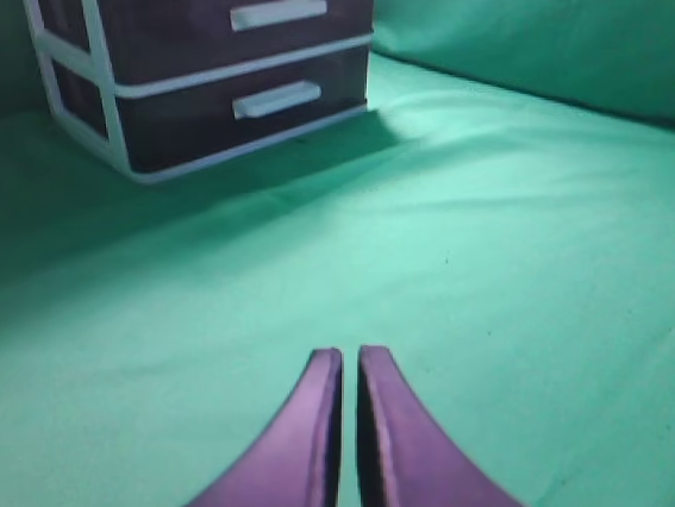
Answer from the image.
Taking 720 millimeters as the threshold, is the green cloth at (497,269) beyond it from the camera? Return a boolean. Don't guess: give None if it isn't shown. False
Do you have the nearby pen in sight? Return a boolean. False
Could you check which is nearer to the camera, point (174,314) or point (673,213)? point (174,314)
